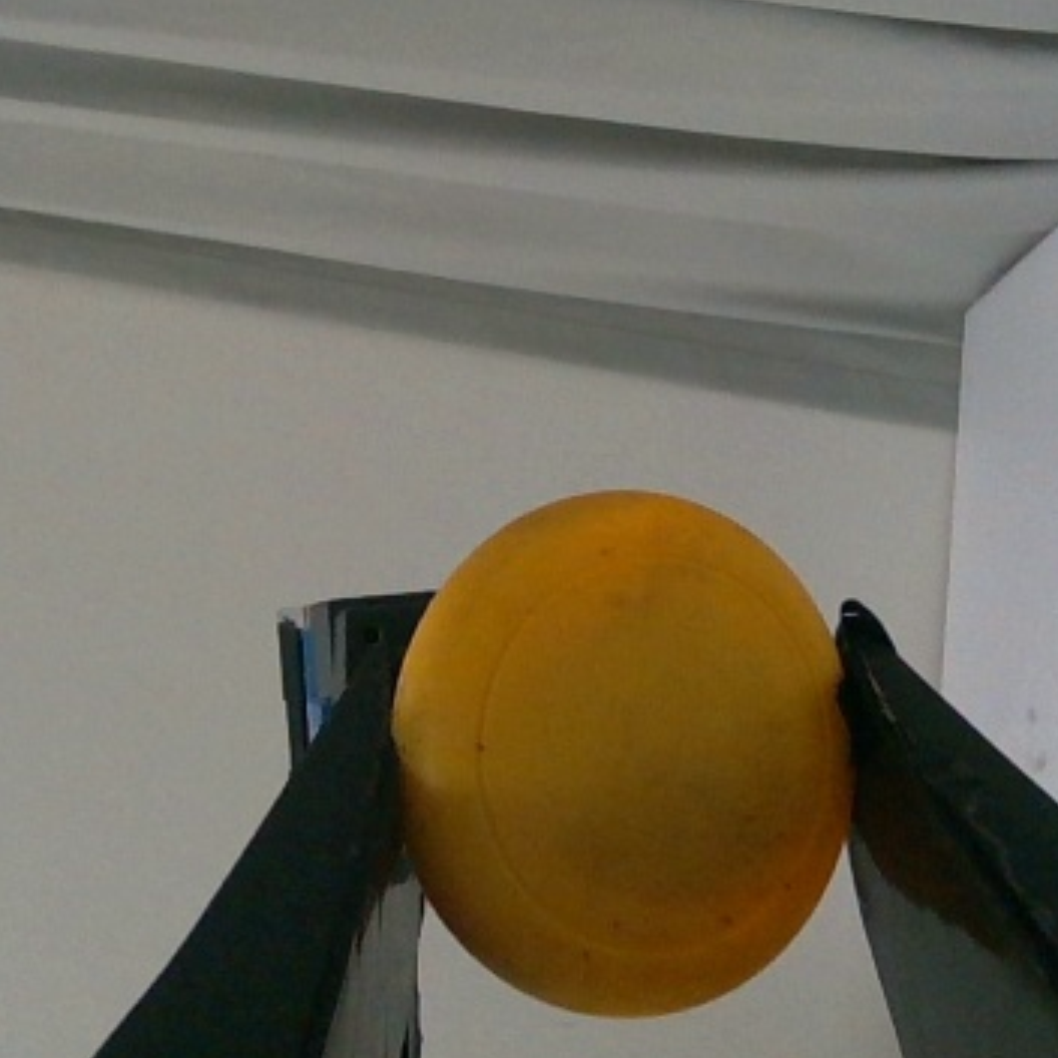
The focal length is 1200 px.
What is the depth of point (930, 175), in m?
0.686
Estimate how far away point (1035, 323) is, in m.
0.760
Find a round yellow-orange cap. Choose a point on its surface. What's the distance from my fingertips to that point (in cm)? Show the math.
Where the fingertips would meet: pixel (570, 662), depth ≈ 10.0 cm
Round yellow-orange cap: pixel (617, 722), depth ≈ 8.6 cm
Ahead = object depth - fingertip depth = 8.6 - 10.0 = -1.4 cm
Right of the fingertips ≈ 0.2 cm
Down from the fingertips ≈ 0.1 cm
Distance = √(ahead² + right² + down²) = √((-1.4)² + 0.2² + 0.1²) = 1.4 cm
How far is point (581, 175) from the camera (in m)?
0.725
